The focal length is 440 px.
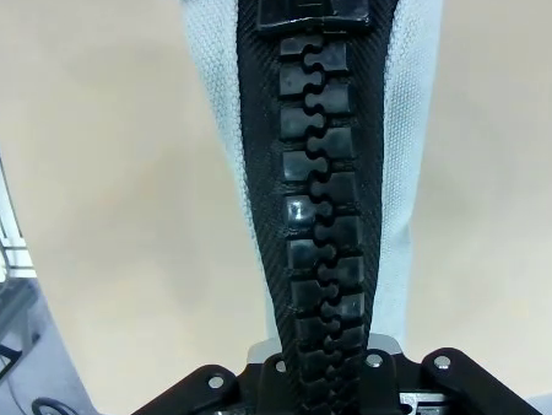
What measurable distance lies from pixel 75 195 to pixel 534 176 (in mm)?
369

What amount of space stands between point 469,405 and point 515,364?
375 mm

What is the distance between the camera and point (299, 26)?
2.93 inches

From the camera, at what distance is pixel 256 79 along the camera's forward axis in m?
0.081

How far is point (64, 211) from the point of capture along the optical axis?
13.79 inches

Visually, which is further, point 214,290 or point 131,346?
point 131,346

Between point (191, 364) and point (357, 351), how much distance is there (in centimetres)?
35.6

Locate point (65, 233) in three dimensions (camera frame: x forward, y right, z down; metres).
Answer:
(0.359, -0.184, 0.024)

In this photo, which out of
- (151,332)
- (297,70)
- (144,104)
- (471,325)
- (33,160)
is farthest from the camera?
(151,332)

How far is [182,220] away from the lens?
1.130 ft

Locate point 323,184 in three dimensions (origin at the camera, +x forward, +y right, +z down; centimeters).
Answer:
(7.8, 0.8, -0.4)

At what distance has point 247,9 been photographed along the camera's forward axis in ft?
0.259

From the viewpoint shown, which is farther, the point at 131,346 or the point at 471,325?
the point at 131,346

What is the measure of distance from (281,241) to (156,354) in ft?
1.215

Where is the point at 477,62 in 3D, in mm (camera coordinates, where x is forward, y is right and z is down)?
(276, 139, -101)

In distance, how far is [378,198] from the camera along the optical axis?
88 millimetres

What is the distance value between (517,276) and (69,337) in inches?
16.99

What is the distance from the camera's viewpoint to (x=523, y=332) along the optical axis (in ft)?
1.212

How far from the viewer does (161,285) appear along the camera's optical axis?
1.219ft

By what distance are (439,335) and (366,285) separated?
1.088ft

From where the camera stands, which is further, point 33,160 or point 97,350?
point 97,350

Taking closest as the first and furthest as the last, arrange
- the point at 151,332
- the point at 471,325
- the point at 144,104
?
1. the point at 144,104
2. the point at 471,325
3. the point at 151,332

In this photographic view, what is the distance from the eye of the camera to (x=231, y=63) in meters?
0.082
